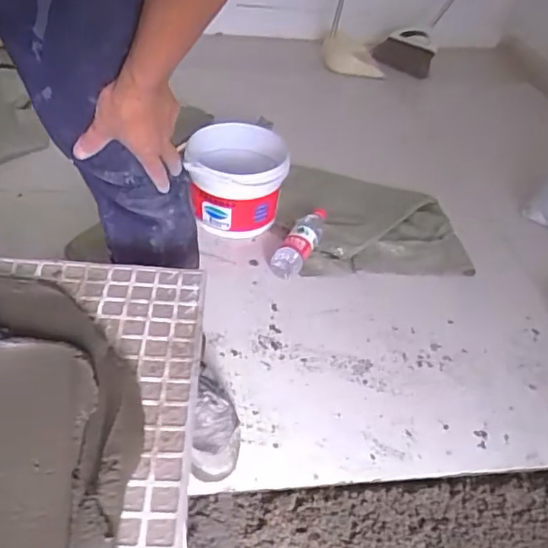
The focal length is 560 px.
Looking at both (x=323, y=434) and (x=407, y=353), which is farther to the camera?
(x=407, y=353)

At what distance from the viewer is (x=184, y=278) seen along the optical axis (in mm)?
680

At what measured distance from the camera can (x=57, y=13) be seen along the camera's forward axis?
57.1 centimetres

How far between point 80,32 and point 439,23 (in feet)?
6.03

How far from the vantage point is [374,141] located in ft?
7.34

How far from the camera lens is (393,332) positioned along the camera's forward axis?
43.82 inches

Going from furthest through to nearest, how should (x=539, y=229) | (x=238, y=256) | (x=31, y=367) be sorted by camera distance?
(x=539, y=229), (x=238, y=256), (x=31, y=367)

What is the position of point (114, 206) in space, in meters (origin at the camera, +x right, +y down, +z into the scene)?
(-0.213, -0.090, 0.747)

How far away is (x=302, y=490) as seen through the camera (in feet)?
2.82

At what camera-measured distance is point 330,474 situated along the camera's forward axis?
2.873 ft

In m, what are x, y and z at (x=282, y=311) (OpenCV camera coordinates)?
(0.017, 0.075, 1.130)

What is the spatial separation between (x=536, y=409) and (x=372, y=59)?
1555 millimetres

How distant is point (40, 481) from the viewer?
0.46 meters

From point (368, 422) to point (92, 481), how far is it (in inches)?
23.50

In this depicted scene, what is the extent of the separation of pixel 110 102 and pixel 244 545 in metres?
0.61

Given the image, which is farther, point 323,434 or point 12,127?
point 12,127

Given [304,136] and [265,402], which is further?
[304,136]

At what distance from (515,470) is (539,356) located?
288 mm

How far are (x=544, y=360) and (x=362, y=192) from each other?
2.278 feet

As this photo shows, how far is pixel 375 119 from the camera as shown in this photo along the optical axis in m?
2.21

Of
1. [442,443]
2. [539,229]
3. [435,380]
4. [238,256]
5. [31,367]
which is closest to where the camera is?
[31,367]

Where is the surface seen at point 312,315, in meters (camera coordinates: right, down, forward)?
(0.077, 0.083, 1.129)

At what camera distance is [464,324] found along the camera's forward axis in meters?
1.17
